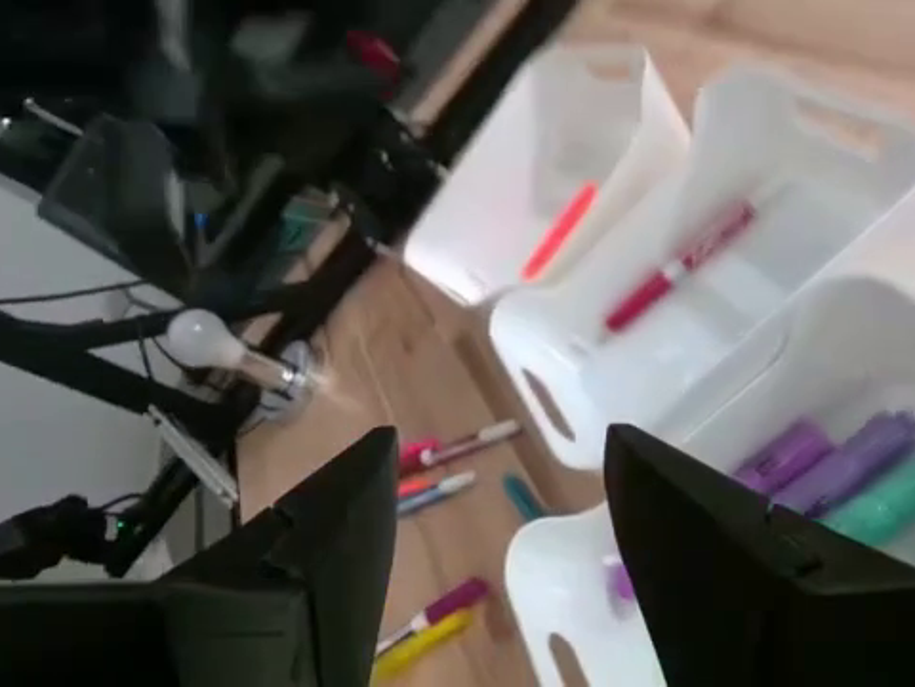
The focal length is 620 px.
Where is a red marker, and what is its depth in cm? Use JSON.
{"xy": [729, 226], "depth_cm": 36.0}
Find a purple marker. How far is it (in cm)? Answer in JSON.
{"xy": [881, 445], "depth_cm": 24.8}
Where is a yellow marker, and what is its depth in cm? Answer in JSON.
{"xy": [403, 655], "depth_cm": 39.7}
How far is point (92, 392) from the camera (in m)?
0.672
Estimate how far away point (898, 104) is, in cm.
33.0
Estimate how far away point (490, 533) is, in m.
0.402
